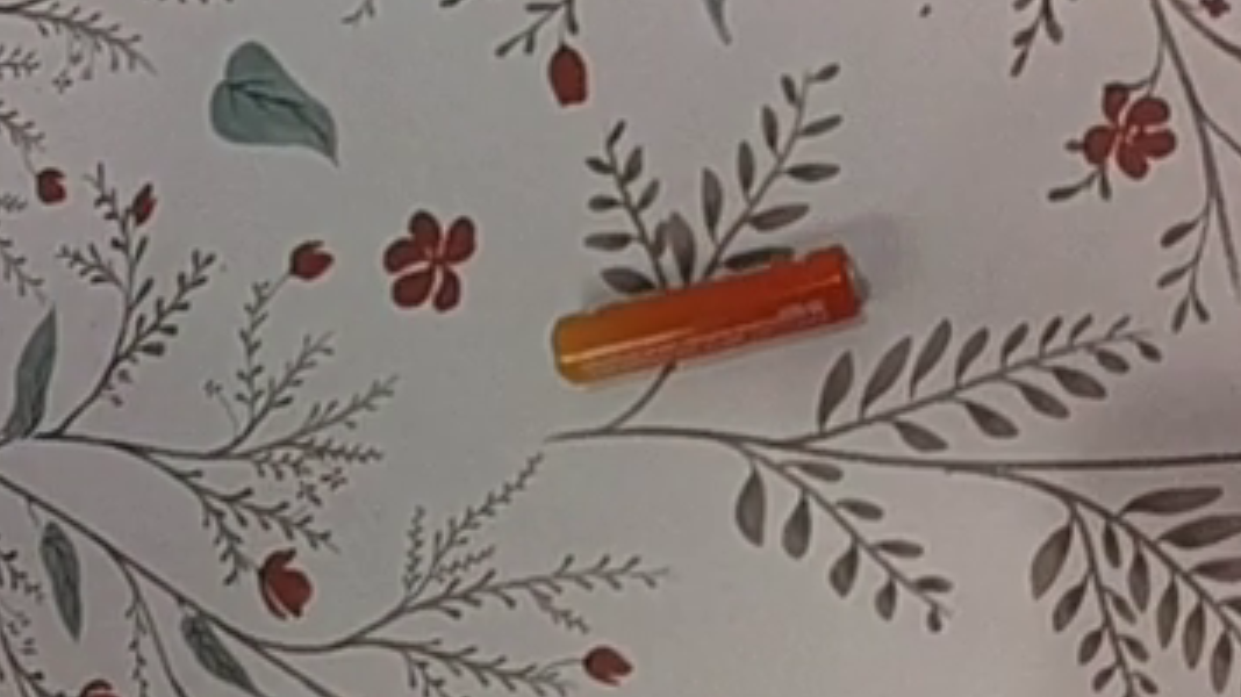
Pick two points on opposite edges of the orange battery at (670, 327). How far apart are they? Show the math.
Real size: about 4.3 cm
Edges: (554, 359), (854, 279)
Size in the image = sqrt((854 - 554)^2 + (359 - 279)^2) = 310 px
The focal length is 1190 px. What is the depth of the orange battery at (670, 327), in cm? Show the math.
Depth = focal length * real size / size in the image = 1190 * 4.3 / 310 = 16.5 cm
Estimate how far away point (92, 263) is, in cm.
22.0
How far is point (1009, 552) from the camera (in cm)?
14.9
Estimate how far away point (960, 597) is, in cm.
15.1
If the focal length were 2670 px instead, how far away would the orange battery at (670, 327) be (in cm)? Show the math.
Depth = focal length * real size / size in the image = 2670 * 4.3 / 310 = 37.0 cm
